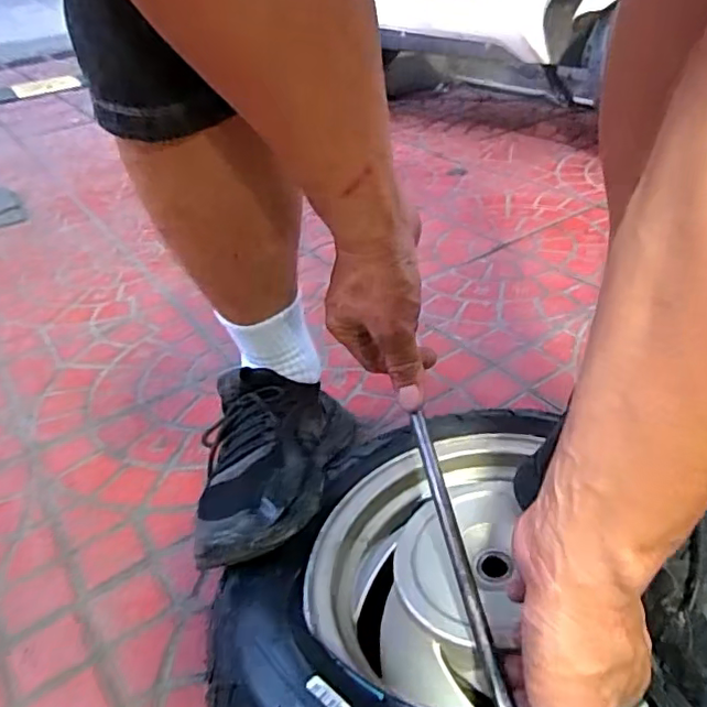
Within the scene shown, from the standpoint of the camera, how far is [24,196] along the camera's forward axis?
5.154 ft

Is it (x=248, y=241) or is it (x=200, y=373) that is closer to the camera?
(x=248, y=241)

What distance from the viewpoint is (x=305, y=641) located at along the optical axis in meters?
0.398

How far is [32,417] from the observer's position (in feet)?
2.782

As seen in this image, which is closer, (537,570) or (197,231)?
(537,570)

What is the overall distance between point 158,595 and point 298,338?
257 mm

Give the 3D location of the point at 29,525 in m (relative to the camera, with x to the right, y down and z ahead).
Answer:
(-0.315, 0.175, 0.679)

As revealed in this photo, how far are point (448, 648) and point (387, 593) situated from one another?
80 millimetres

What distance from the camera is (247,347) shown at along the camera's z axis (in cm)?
58.6

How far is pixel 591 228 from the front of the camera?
3.382ft

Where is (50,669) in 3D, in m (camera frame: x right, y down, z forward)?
(-0.239, 0.258, 0.545)

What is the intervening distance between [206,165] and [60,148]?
170.2 centimetres

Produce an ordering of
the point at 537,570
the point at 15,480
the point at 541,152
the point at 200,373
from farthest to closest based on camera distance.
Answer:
1. the point at 541,152
2. the point at 200,373
3. the point at 15,480
4. the point at 537,570

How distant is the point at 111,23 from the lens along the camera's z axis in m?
0.326

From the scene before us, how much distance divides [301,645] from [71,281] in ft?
3.177

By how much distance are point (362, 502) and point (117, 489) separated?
0.312 m

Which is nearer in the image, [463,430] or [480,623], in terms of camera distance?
[480,623]

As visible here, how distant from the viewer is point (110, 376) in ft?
2.958

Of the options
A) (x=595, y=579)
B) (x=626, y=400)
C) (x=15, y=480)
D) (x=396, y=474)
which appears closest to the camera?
(x=626, y=400)

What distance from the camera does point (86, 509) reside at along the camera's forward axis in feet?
2.245

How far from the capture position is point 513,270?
3.204 feet

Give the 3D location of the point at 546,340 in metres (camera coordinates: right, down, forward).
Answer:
(0.260, -0.016, 0.784)

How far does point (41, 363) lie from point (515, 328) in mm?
674
